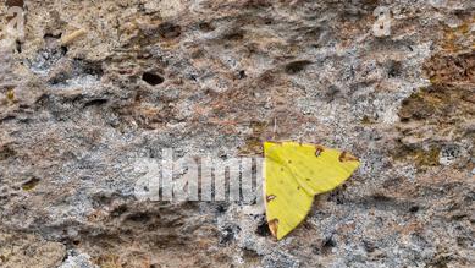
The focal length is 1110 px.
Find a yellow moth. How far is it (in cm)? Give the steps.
Pixel: (299, 180)
Edge pixels: (265, 213), (336, 149)
Span in the image = sqrt((336 - 265)**2 + (213 - 149)**2) = 96 px
Actual span ~ 2.1 cm
Distance from the camera = focal length * actual span / span in the image = 1110 * 2.1 / 96 = 24.3 cm
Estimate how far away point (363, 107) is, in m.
0.25
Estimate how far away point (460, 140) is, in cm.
24.5
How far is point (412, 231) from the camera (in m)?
0.25
